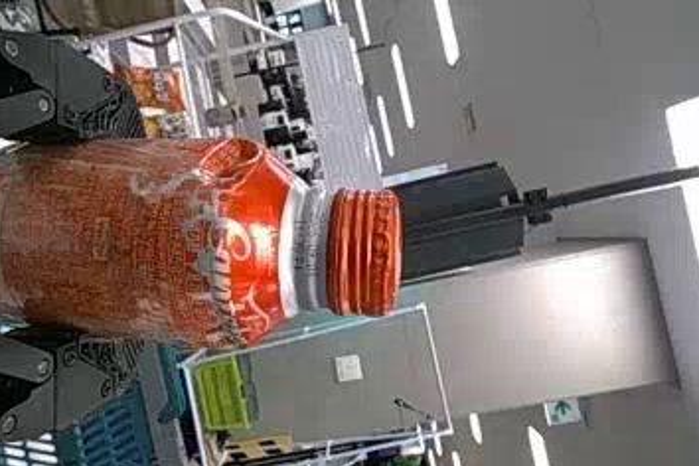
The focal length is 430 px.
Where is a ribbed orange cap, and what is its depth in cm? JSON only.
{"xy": [364, 230], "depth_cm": 13.0}
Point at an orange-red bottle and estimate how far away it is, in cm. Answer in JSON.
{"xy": [149, 239], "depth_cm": 12.3}
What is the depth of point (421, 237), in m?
1.41
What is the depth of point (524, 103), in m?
3.06
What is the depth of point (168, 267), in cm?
12.1
